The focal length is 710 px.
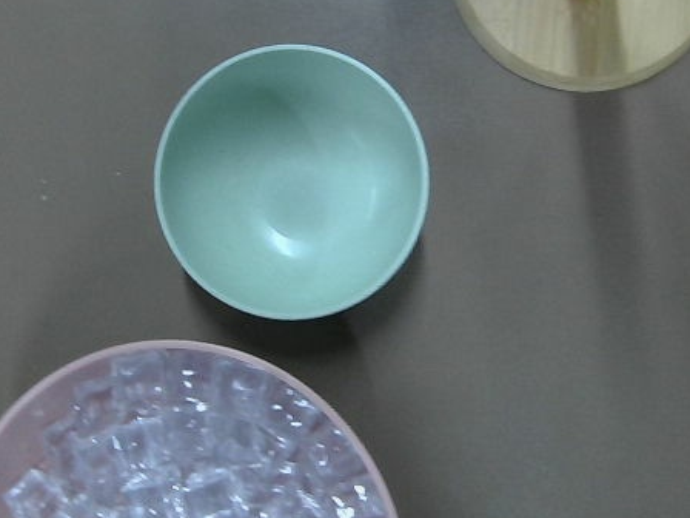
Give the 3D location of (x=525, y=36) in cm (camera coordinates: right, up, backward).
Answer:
(9.9, 12.2, -38.7)

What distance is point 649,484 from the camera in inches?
15.24

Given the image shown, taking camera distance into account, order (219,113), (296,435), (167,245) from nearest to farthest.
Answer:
1. (296,435)
2. (219,113)
3. (167,245)

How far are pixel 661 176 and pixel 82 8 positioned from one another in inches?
13.61

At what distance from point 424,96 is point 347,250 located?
9.8cm

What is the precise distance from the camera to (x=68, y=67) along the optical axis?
415 mm

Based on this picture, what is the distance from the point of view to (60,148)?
41.5cm

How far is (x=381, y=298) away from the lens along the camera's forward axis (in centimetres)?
40.0

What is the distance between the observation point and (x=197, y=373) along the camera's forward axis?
32.7 centimetres

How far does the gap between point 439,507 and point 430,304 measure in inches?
4.34

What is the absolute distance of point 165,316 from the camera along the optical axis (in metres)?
0.409

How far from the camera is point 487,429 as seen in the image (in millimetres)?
394

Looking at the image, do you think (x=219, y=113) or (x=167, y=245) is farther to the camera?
(x=167, y=245)

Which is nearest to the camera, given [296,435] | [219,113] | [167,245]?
[296,435]

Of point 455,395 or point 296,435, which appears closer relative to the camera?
point 296,435

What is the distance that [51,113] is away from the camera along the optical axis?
1.362 feet

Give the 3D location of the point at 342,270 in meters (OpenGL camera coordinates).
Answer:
(-0.001, -0.006, -0.381)

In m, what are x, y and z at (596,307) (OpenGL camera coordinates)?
(0.137, -0.026, -0.390)

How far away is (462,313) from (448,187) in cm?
7.1

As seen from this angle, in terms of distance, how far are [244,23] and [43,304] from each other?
0.200m

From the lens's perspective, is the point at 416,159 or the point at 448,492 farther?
the point at 448,492

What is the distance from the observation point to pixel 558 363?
0.392 m

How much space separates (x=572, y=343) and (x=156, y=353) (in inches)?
8.67
